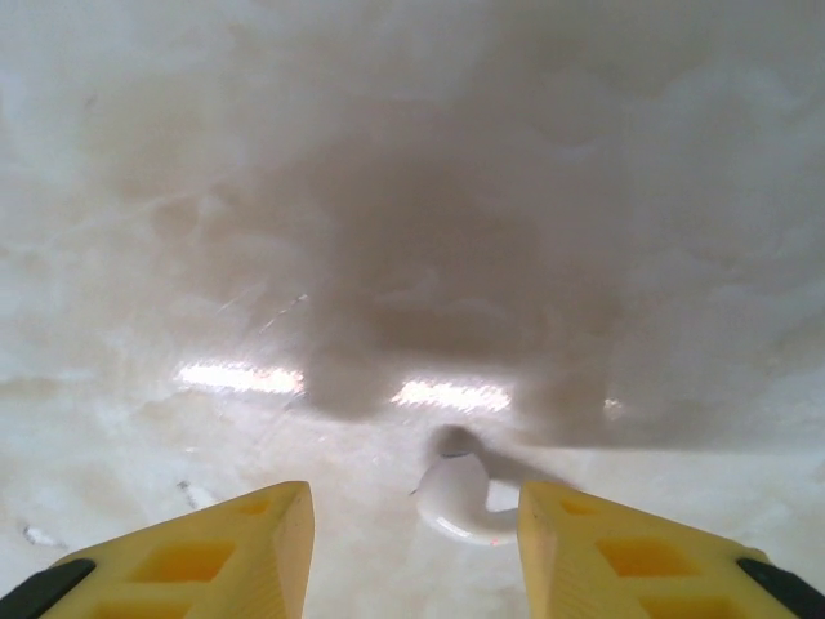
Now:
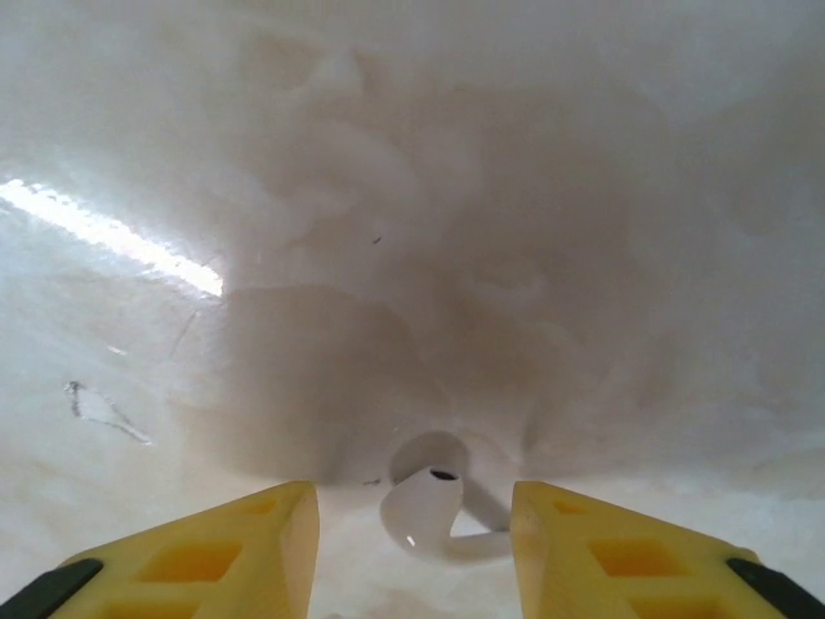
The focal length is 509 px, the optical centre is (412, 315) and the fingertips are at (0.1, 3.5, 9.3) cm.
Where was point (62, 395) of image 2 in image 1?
[179, 494]
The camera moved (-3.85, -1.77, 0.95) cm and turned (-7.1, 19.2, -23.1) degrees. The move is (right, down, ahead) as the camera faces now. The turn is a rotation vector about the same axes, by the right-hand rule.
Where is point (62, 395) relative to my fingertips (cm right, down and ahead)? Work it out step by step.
Same point in image 1: (179, 494)
Lens distortion: small
With the camera's turn undone = (179, 494) rotated by (7.1, -19.2, 23.1) degrees = (-119, 296)
Parallax in x = -119 - 62 = -181 px
Pixels from centre = -119 - 412 = -531 px
Depth = (focal length × move right - pixels from centre × move ahead) / parallax = (509 × (-3.85) - (-531) × 0.95) / (-181) = (-1959.65 - (-504.45)) / (-181) = -1455.2 / (-181) = 8.0 cm
Right of the camera = (x - centre x) × depth / focal length = (62 - 412) × 8.0 / 509 = -5.5 cm
Down from the camera = (y - centre y) × depth / focal length = (395 - 315) × 8.0 / 509 = 1.3 cm
From the fingertips = (right, down, depth) - fingertips = (-5.5, 1.3, 8.0) - (0.1, 3.5, 9.3) = (-5.6, -2.2, -1.3) cm
Between the fingers? no
